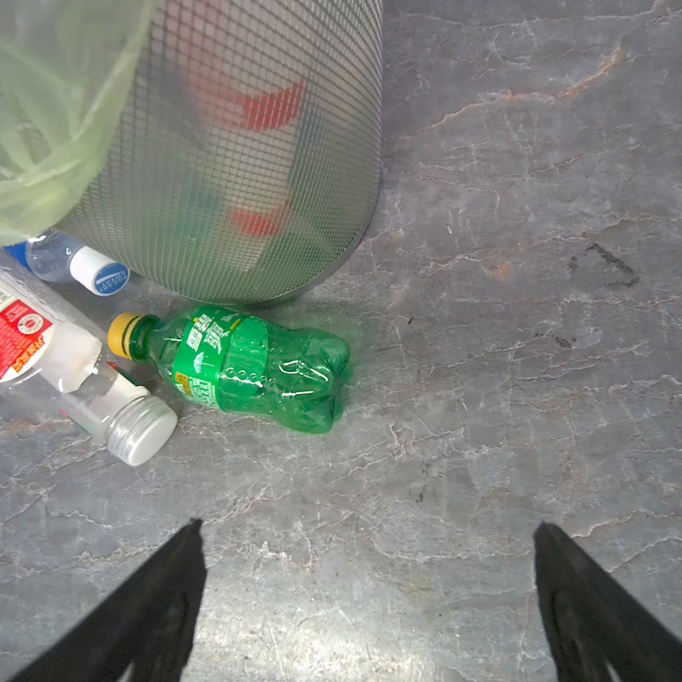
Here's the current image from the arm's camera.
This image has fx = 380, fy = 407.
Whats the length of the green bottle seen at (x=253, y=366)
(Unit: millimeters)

About 163 millimeters

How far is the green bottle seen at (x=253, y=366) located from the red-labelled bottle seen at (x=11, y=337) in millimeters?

About 155 millimeters

